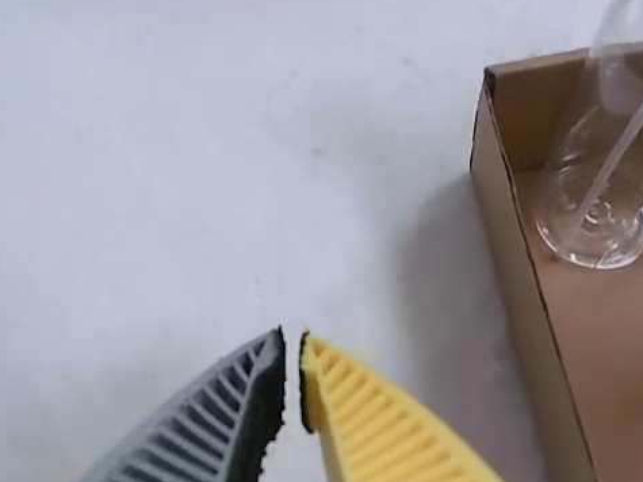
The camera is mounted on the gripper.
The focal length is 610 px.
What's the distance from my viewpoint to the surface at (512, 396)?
Around 18.8 cm
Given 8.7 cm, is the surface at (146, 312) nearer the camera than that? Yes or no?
No
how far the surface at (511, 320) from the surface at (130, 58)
Around 17.4 cm
